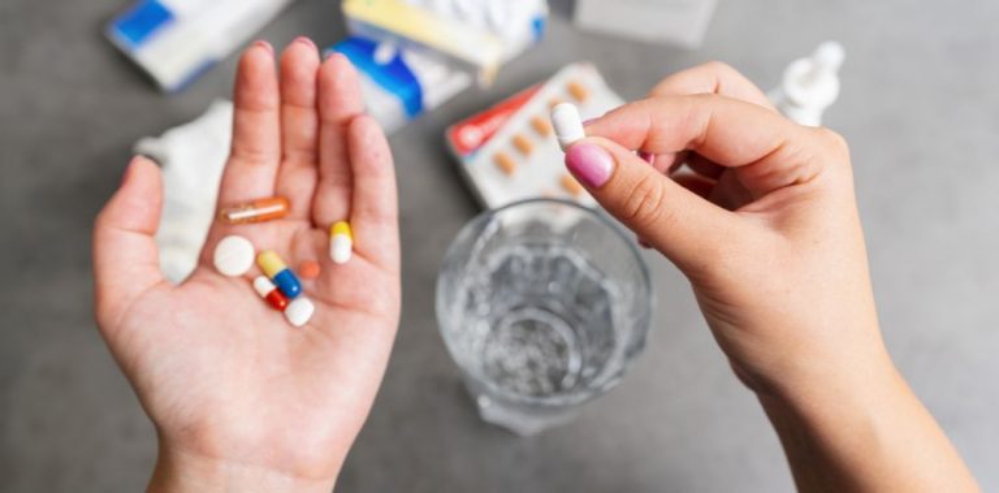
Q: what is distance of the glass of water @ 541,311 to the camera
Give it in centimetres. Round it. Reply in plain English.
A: Relative to the camera, the glass of water @ 541,311 sits at a depth of 40 centimetres.
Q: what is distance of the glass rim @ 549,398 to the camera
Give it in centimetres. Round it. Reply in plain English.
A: Relative to the camera, the glass rim @ 549,398 sits at a depth of 33 centimetres.
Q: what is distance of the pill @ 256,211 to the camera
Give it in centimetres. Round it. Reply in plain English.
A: Relative to the camera, the pill @ 256,211 sits at a depth of 36 centimetres.
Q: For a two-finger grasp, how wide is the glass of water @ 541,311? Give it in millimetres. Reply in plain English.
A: To fit around the glass of water @ 541,311, the fingers should spread 78 millimetres.
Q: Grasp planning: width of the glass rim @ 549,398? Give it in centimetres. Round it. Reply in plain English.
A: The physical width of the glass rim @ 549,398 comes out to 7 centimetres.
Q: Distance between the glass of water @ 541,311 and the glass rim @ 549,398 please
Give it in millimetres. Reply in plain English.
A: The segment joining the glass of water @ 541,311 and the glass rim @ 549,398 has a length of 71 millimetres.
